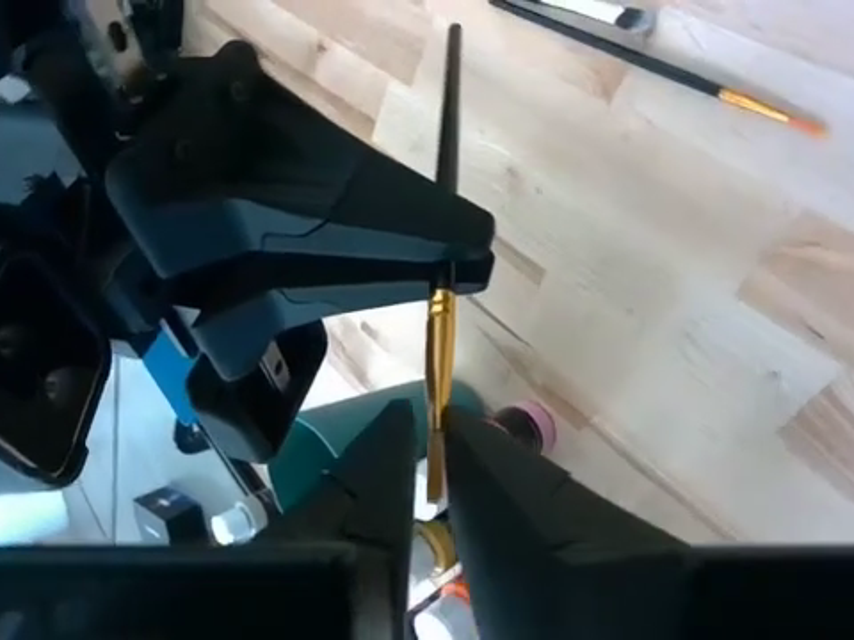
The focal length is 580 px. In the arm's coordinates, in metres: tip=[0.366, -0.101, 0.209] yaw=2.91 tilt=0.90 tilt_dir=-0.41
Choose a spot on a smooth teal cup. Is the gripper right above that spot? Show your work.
Smooth teal cup: at (328, 427)
Where the gripper would land: (783, 306)
Error right in the image ≈ -0.161 m
Error up in the image ≈ -0.073 m
Image right, in the arm's axes = (cos(yaw), sin(yaw)) = (cos(2.91), sin(2.91)) = (-0.973, 0.230)
Image up, in the arm's axes = (-sin(yaw), cos(yaw)) = (-0.230, -0.973)
Move = error right · image right + error up · image up = -0.161 · (-0.973, 0.230) + (-0.073) · (-0.230, -0.973) = (0.173, 0.034) m
Goal = tip + move = (0.366, -0.101) + (0.173, 0.034) = (0.539, -0.067) m
Distance to move = √(0.173² + 0.034²) = 0.176 m
Lined up (within 0.02 m)? 0.176 ≥ 0.02, so no
